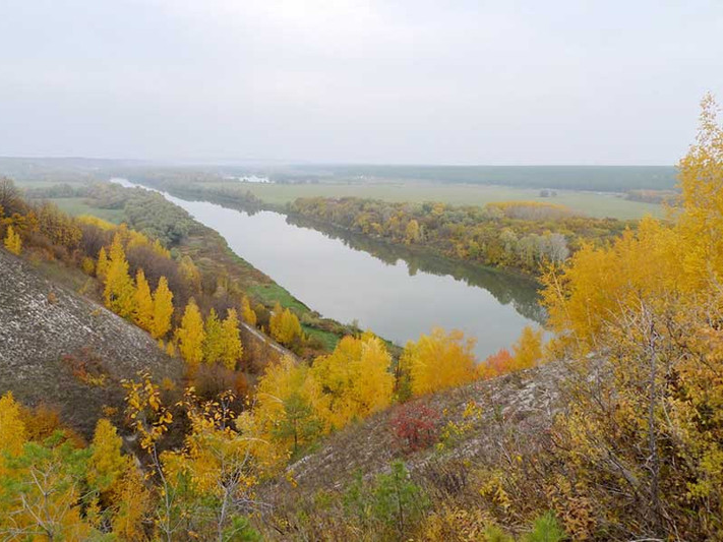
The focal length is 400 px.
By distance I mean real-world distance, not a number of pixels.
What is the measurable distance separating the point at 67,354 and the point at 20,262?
30.4 ft

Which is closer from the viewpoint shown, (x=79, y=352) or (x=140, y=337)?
(x=79, y=352)

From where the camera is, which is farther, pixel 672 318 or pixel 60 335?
pixel 60 335

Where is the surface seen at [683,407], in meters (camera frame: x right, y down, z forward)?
(2.41, 1.02, 2.98)

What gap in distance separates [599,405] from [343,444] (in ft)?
32.6

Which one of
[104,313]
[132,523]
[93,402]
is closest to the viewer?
[132,523]

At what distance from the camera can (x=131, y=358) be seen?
1033 inches

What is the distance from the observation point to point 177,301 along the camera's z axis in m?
37.6

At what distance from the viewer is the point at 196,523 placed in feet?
18.3

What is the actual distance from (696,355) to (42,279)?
1334 inches

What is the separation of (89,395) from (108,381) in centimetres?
153

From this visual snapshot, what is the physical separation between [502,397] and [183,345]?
25197 mm

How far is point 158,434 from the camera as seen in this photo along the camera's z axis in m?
6.85

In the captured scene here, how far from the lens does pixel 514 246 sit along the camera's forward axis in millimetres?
64273

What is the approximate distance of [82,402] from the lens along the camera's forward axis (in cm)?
2102

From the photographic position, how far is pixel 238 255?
2954 inches

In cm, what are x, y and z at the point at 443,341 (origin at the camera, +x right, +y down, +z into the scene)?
(508, 433, 2462)

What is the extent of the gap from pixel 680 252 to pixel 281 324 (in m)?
33.2

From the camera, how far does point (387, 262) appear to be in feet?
237

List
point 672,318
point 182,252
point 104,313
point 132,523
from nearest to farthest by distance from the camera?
1. point 672,318
2. point 132,523
3. point 104,313
4. point 182,252

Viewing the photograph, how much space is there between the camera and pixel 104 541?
5174 mm

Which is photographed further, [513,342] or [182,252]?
[182,252]

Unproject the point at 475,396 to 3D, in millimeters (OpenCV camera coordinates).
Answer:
(3449, 3785, 12085)
